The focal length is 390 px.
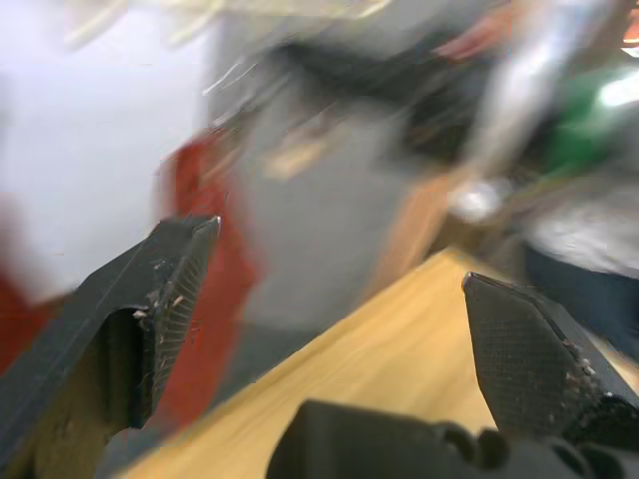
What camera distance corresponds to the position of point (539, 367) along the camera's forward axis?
73 millimetres

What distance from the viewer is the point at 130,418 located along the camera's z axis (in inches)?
2.66

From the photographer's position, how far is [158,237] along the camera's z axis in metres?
0.076

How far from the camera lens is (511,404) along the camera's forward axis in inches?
2.97

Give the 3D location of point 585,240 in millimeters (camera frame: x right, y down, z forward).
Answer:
(609, 0, 880)

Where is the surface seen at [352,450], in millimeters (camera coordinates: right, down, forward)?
(4, 22, 40)

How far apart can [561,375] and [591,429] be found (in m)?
0.010

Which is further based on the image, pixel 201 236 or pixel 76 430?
pixel 201 236

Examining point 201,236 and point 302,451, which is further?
point 201,236

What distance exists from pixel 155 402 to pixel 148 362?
1.1 centimetres

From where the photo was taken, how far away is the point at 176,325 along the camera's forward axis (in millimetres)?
72

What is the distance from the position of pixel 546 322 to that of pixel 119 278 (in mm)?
80

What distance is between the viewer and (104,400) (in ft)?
0.196

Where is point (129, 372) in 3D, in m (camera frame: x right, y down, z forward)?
(-0.031, 0.022, 0.065)

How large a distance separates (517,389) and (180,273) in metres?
0.067

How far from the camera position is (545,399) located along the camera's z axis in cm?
6.9

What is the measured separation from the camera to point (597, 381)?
0.207 ft

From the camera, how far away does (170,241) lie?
7.5cm
